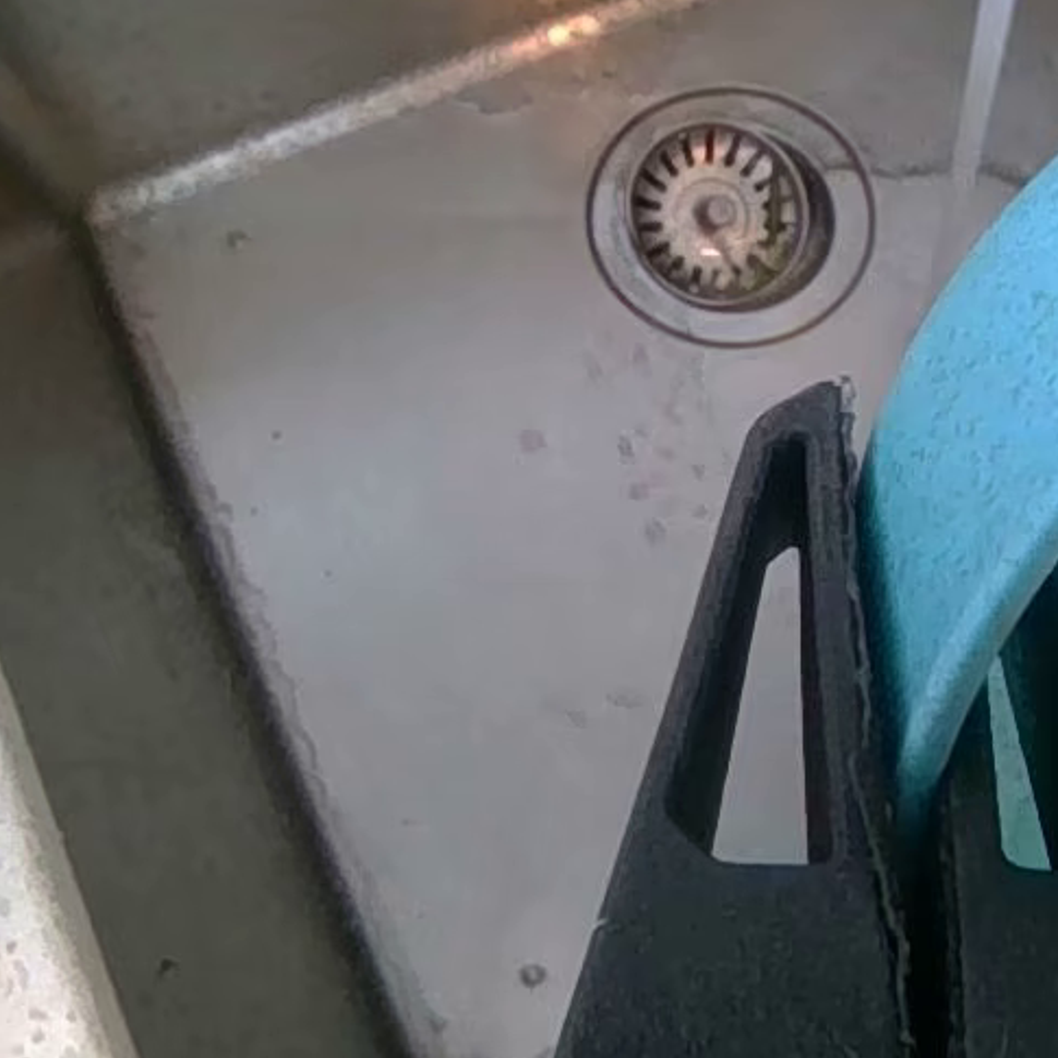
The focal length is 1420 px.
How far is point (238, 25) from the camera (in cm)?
52.8
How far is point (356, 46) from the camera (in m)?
0.57
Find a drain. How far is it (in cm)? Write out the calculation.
Location: (727, 206)
Endpoints: (590, 217), (871, 217)
Span in pixels = 871 - 590 = 281 px
True span ≈ 12.0 cm
Depth = focal length × true span / span in pixels = 1420 × 12.0 / 281 = 60.6 cm
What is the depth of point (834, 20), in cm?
63.8
